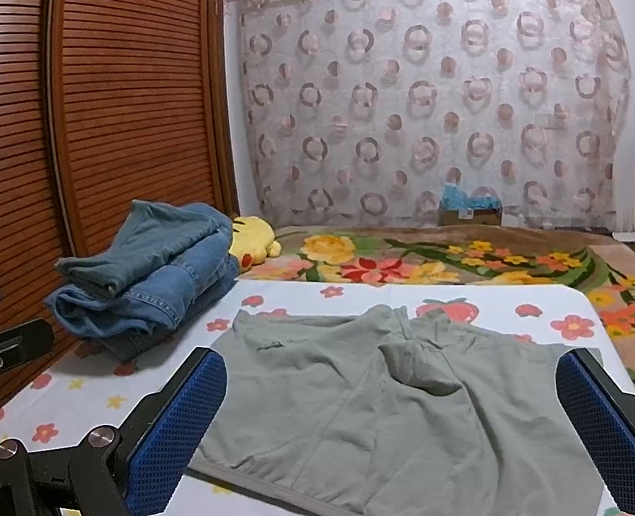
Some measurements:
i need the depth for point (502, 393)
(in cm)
36.1 cm
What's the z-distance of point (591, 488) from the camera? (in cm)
23.5 cm
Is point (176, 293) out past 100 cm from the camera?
no
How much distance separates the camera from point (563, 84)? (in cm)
172.2 cm
